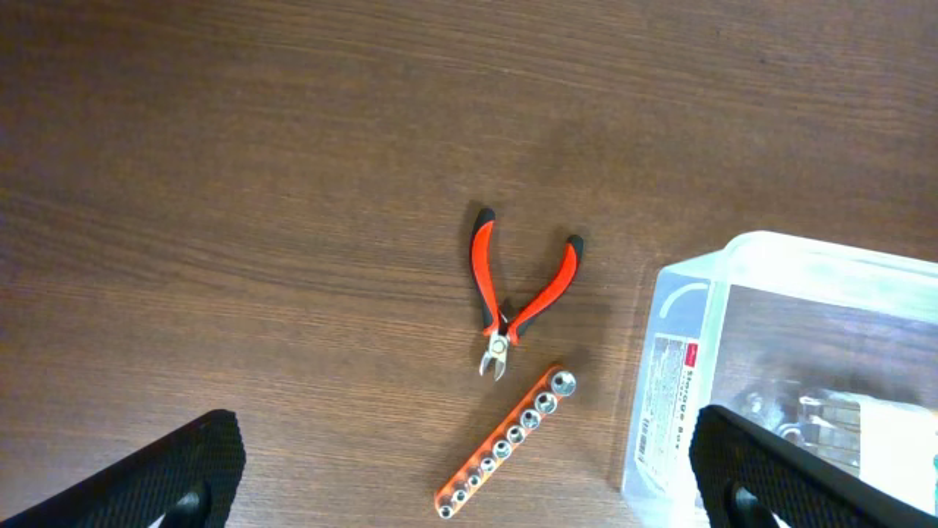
Q: Assuming the fingertips can cover 9.5 cm in a straight line, is the orange socket rail at pixel (554,386) close enough for them to reach? (Y/N)
A: N.
Q: Tell me: which way should the gripper move sideways to line up with the pliers at pixel (503,332), left or right?
A: Right.
